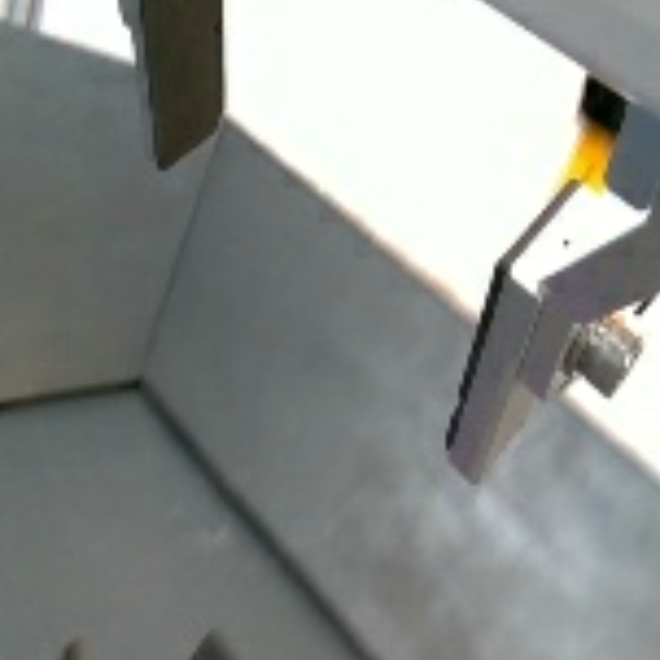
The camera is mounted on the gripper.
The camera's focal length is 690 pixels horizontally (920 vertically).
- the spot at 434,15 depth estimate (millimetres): 633
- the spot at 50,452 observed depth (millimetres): 444
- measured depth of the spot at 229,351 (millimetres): 549
